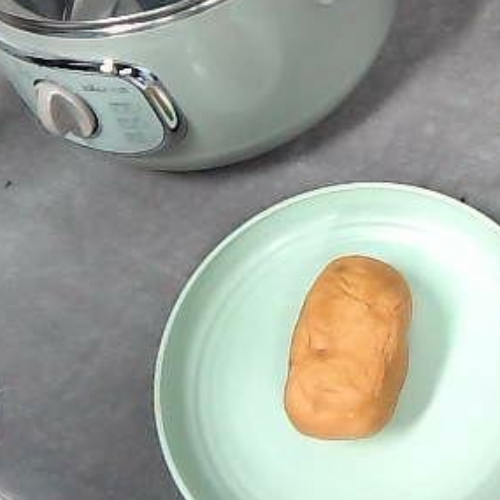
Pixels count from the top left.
With the gripper at the image centre, which of its sides is more likely to bump the potato, right or left?
right
Does the potato come after or before the image centre in a left-to-right scan?
after
